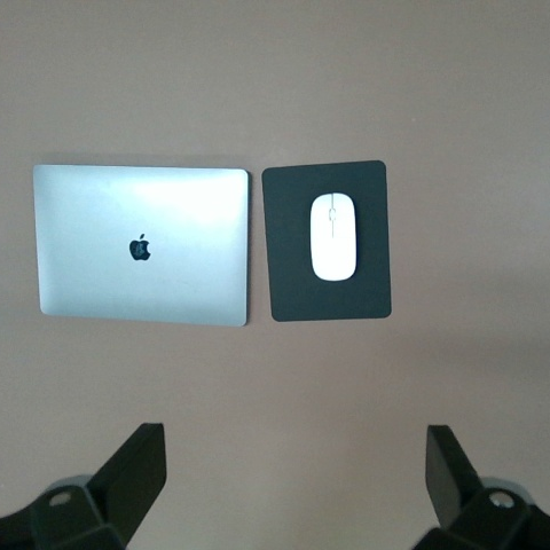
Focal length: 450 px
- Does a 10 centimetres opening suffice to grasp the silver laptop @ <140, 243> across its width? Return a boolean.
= False
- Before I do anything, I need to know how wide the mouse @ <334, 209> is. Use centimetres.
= 5.8
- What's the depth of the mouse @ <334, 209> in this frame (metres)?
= 0.576
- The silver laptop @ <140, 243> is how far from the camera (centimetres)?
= 61.2
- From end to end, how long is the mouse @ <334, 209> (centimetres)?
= 11.5
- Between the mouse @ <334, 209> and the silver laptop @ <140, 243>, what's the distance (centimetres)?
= 27.2
